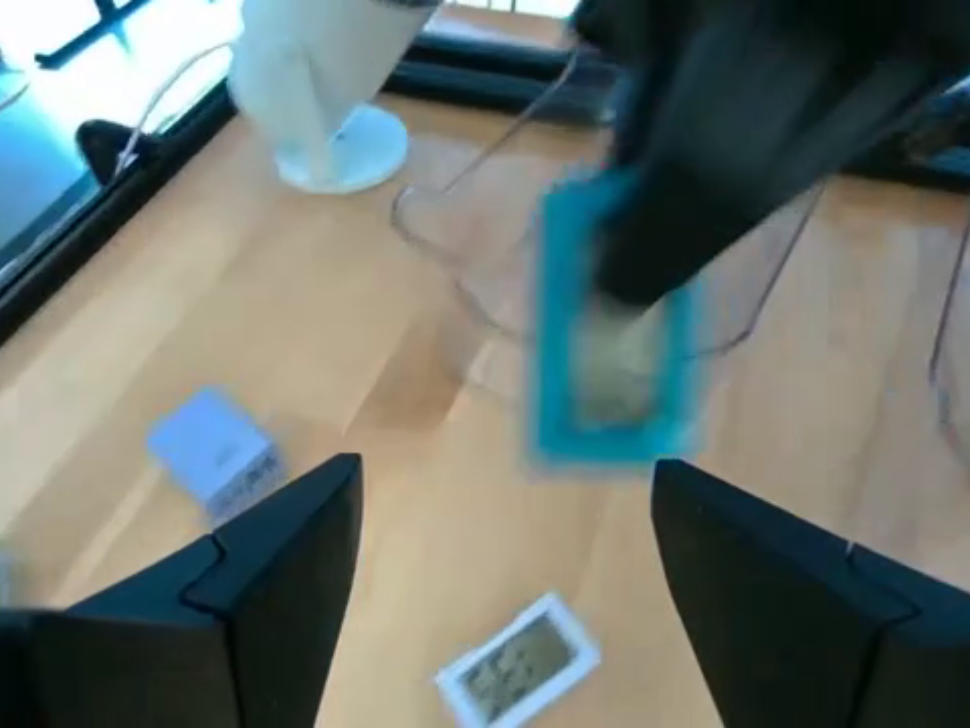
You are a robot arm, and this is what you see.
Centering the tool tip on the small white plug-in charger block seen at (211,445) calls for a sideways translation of 5 inches left.
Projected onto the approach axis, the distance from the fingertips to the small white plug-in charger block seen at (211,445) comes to 8 inches.
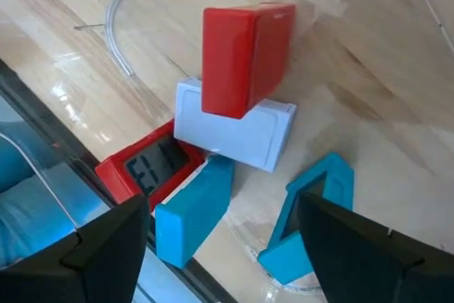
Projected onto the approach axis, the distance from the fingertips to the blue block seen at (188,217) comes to 1 inch.
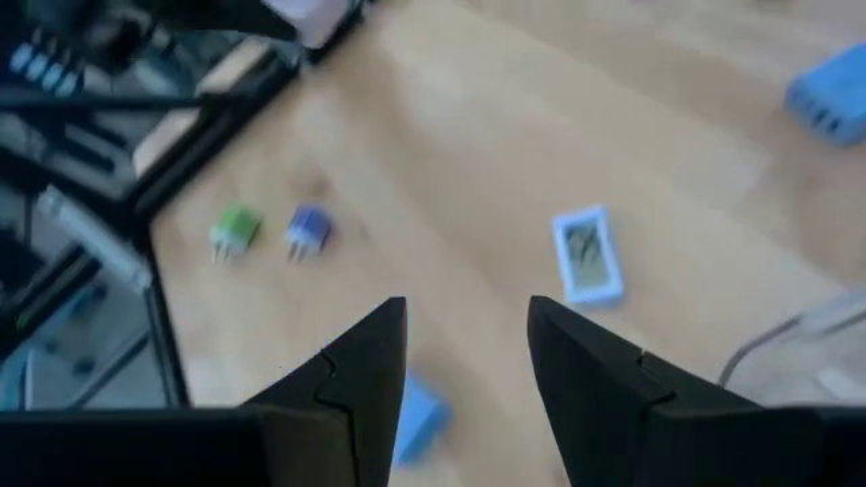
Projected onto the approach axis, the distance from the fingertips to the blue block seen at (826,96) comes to 7 inches.
